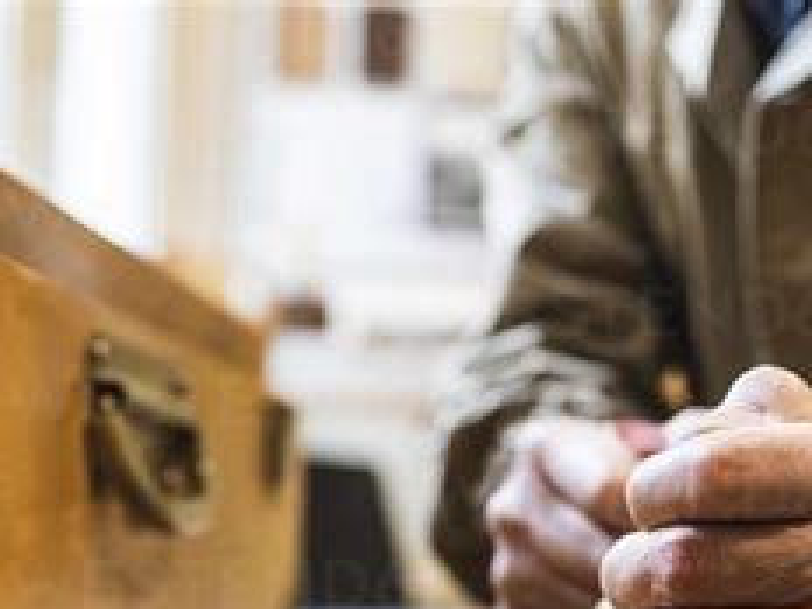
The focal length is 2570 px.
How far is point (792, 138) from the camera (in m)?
1.136
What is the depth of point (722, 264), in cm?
123.2
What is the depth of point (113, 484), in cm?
93.6
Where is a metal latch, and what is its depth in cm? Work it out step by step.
Position in the image: (148, 439)
Endpoints: (106, 337), (190, 533)
Span in pixels = sqrt((190 - 106)^2 + (533 - 337)^2) = 213 px
Physical span ≈ 8.0 cm
Distance = focal length * physical span / span in pixels = 2570 * 8.0 / 213 = 96.5 cm
